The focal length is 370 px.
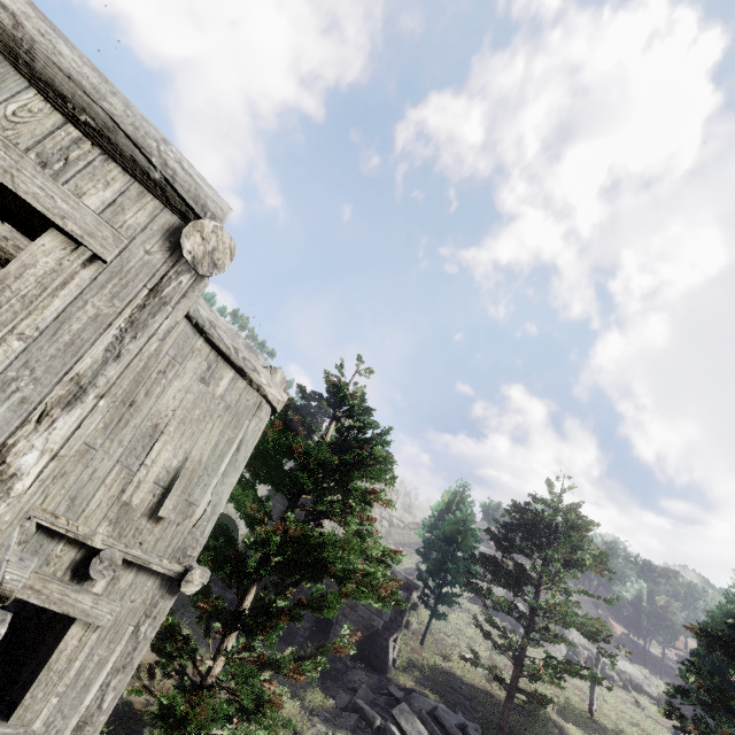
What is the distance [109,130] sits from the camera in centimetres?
250

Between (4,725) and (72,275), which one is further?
(4,725)

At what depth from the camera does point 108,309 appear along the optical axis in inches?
96.7

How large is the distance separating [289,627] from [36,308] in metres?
21.0

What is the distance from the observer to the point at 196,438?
496cm

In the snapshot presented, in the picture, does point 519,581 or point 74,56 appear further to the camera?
point 519,581

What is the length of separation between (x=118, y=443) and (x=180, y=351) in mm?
1336

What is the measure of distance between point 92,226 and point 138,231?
1.00 ft

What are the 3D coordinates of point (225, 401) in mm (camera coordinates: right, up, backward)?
(-2040, -487, -5285)

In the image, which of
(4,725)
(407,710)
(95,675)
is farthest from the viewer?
(407,710)

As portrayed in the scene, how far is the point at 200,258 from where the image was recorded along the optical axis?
283 centimetres

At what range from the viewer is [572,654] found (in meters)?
40.2

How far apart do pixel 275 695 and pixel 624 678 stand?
53.5 meters

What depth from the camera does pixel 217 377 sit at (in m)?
5.25

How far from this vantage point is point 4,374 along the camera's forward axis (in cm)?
209

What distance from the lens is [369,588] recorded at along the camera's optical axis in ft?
23.0

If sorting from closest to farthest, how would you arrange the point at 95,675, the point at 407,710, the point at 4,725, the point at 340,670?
1. the point at 4,725
2. the point at 95,675
3. the point at 407,710
4. the point at 340,670

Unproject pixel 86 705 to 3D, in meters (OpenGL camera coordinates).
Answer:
(-3.11, -3.74, -4.07)

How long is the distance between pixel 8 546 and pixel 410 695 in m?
17.9

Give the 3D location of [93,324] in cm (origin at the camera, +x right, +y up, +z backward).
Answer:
(-178, 28, -239)

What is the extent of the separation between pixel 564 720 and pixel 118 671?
2847cm

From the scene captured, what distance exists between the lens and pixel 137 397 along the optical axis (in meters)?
4.53

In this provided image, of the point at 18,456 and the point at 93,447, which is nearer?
the point at 18,456
